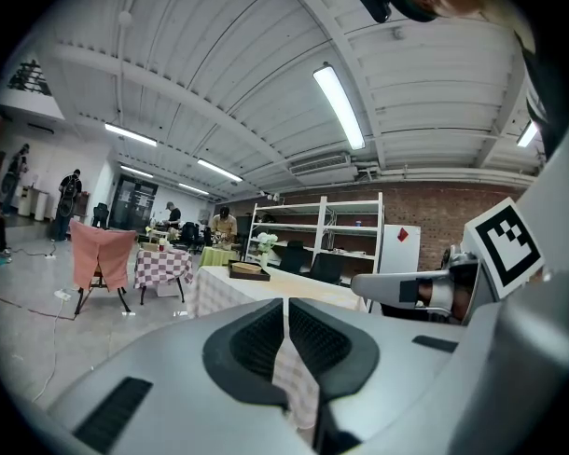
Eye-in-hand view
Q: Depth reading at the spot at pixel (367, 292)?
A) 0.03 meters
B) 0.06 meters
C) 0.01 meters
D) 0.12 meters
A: D) 0.12 meters
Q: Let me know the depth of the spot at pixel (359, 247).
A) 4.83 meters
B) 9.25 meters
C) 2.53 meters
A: C) 2.53 meters
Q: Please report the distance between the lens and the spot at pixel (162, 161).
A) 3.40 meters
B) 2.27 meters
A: A) 3.40 meters
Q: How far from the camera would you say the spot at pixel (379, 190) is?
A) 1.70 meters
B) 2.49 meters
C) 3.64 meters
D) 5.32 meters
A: B) 2.49 meters
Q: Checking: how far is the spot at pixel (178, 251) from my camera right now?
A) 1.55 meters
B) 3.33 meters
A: A) 1.55 meters
